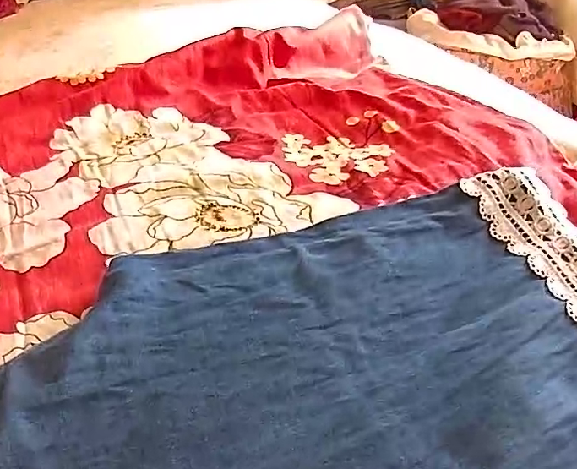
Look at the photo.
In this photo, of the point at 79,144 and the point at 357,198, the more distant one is the point at 79,144.
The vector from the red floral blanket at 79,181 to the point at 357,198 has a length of 21.3 cm.
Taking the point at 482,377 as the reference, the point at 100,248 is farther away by 8.8 cm.
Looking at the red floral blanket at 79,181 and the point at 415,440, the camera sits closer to the point at 415,440.
